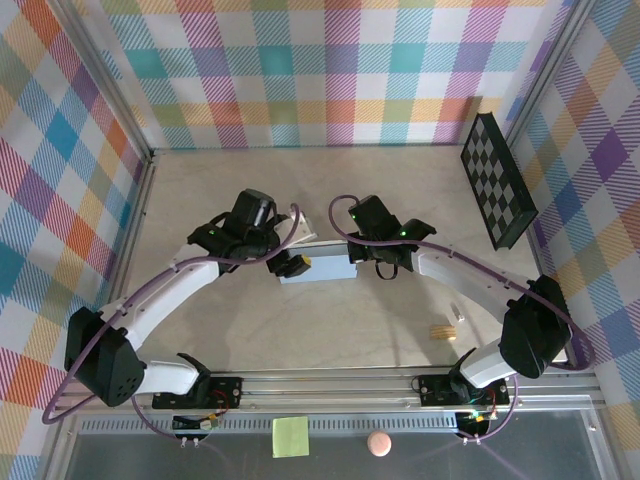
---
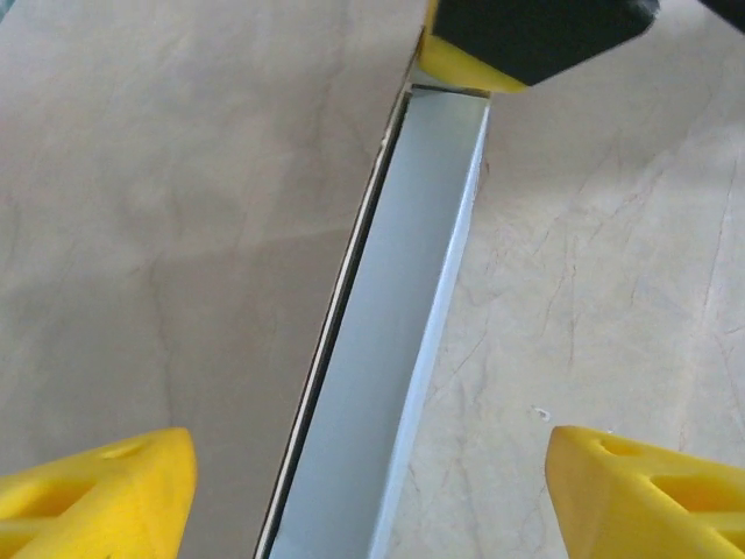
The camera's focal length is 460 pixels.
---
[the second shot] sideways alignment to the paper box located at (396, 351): 0.009 m right
